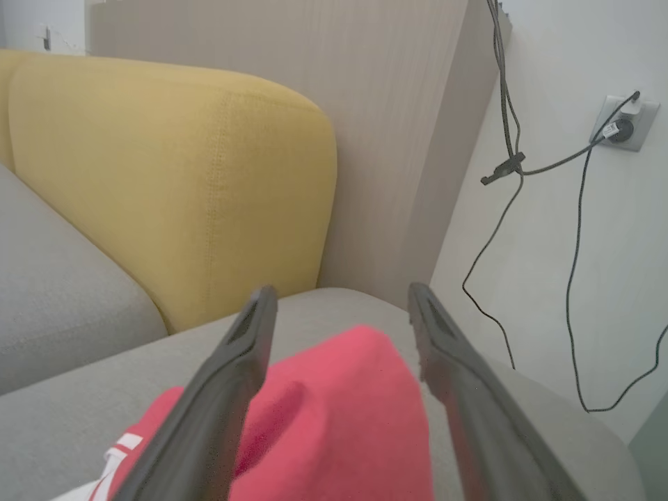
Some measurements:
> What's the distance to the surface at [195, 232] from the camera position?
approx. 51.7 centimetres
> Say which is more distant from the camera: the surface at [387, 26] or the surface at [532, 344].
the surface at [532, 344]
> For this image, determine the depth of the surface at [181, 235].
approx. 52.9 centimetres
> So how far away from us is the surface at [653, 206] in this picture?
approx. 60.2 centimetres
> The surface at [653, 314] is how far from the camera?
approx. 62.0 centimetres
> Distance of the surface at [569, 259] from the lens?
approx. 70.1 centimetres
